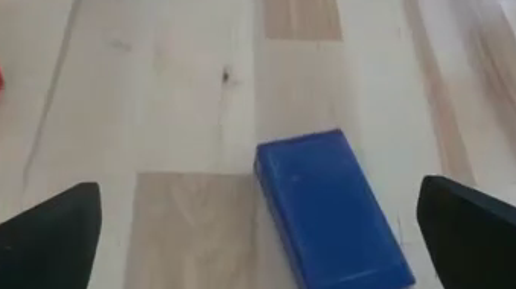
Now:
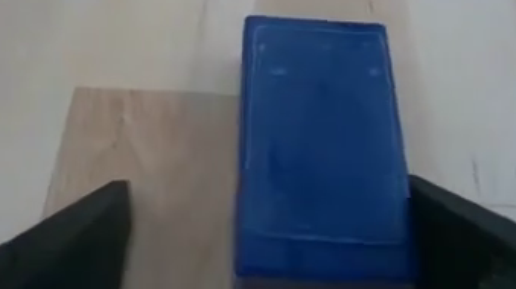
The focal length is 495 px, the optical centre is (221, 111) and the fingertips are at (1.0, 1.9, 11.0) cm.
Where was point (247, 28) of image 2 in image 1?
[261, 148]
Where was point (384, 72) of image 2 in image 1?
[352, 162]
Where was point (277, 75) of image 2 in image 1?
[295, 181]
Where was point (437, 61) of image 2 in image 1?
[377, 149]
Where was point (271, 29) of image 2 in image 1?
[279, 149]
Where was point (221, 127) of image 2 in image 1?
[237, 196]
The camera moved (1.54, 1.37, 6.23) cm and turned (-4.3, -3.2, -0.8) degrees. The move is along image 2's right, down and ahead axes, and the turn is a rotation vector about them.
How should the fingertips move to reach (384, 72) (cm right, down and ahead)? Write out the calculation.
In image 1: (352, 162)
Lens distortion: small
With the camera's turn undone = (352, 162) rotated by (4.3, 3.2, 0.8) degrees = (381, 127)
Shift in y = 127 - 72 = 55 px
Pixels from centre = 127 - 111 = 16 px
Depth = (focal length * move down - pixels from centre * move ahead) / shift = (495 * 1.37 - 16 * 6.23) / 55 = (678.15 - 99.68) / 55 = 578.47 / 55 = 10.5 cm
Right of the camera = (x - centre x) * depth / focal length = (384 - 221) * 10.5 / 495 = 3.5 cm
Down from the camera = (y - centre y) * depth / focal length = (72 - 111) * 10.5 / 495 = -0.8 cm
Offset = (right, down, depth) - fingertips = (3.5, -0.8, 10.5) - (1.0, 1.9, 11.0) = (2.5, -2.7, -0.5) cm
Between the fingers? no
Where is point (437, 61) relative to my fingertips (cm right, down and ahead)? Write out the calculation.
In image 1: (377, 149)
Lens distortion: small
With the camera's turn undone = (377, 149) rotated by (4.3, 3.2, 0.8) degrees = (407, 115)
Shift in y = 115 - 61 = 54 px
Pixels from centre = 115 - 111 = 4 px
Depth = (focal length * move down - pixels from centre * move ahead) / shift = (495 * 1.37 - 4 * 6.23) / 54 = (678.15 - 24.92) / 54 = 653.23 / 54 = 12.1 cm
Right of the camera = (x - centre x) * depth / focal length = (437 - 221) * 12.1 / 495 = 5.3 cm
Down from the camera = (y - centre y) * depth / focal length = (61 - 111) * 12.1 / 495 = -1.2 cm
Offset = (right, down, depth) - fingertips = (5.3, -1.2, 12.1) - (1.0, 1.9, 11.0) = (4.3, -3.1, 1.1) cm
Between the fingers? no
